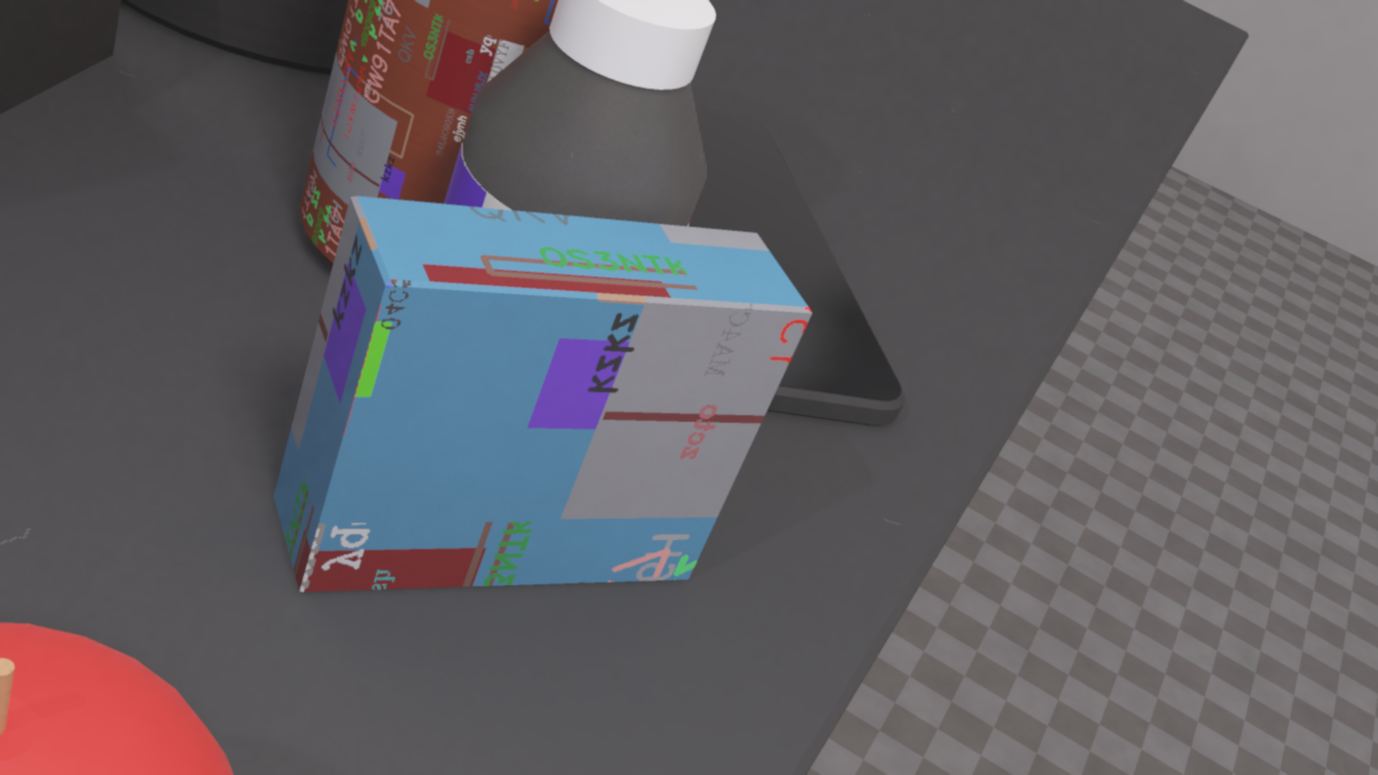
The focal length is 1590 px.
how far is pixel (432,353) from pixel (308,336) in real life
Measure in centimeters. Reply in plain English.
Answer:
Roughly 10.0 centimeters.
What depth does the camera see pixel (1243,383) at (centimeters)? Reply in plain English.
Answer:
It's about 254.3 centimeters away.
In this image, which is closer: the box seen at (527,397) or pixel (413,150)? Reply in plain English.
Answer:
The box seen at (527,397), it seems.
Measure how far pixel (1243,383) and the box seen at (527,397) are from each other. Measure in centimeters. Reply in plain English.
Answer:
243.5 centimeters or so.
